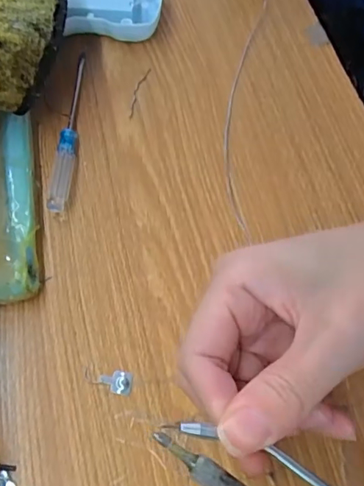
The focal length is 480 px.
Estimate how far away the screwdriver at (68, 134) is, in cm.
28.1
